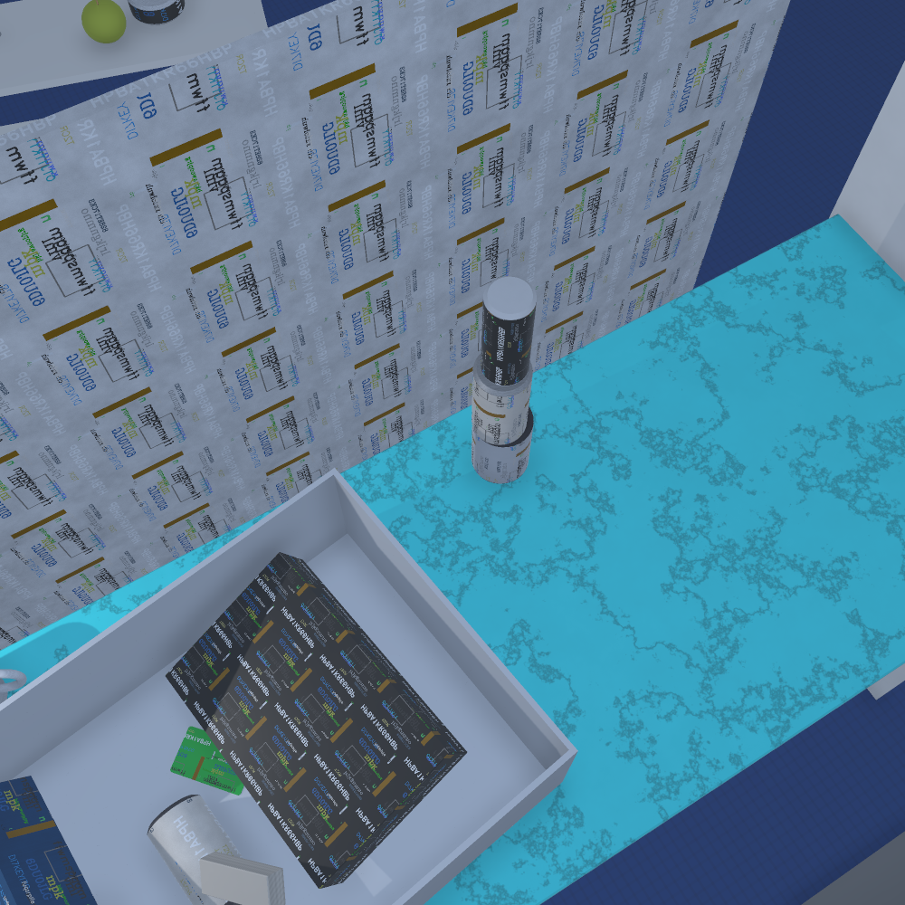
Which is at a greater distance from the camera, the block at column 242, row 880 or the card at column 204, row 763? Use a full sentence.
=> Between the block at column 242, row 880 and the card at column 204, row 763, the greater distance from the camera belongs to the card.
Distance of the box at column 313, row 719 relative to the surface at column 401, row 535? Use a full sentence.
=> As the crow flies, the surface at column 401, row 535 to the box at column 313, row 719 is 11.3 inches.
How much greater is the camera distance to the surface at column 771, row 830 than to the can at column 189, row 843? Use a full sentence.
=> The front-to-back separation from the can at column 189, row 843 back to the surface at column 771, row 830 is 37.0 inches.
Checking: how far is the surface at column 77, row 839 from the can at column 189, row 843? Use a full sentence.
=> The surface at column 77, row 839 and the can at column 189, row 843 sit about 6.1 inches from each other.
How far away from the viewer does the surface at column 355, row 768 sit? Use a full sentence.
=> Measured from the camera, the surface at column 355, row 768 is 42.1 inches away.
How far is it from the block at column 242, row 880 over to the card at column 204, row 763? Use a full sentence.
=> The real-world distance between the block at column 242, row 880 and the card at column 204, row 763 is approximately 7.8 inches.
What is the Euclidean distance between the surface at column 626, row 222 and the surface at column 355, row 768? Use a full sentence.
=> The estimated distance from the surface at column 355, row 768 to the surface at column 626, row 222 is 40.0 inches.
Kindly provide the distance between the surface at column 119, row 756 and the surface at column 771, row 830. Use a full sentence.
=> The 3D distance between the surface at column 119, row 756 and the surface at column 771, row 830 comes to 53.3 inches.
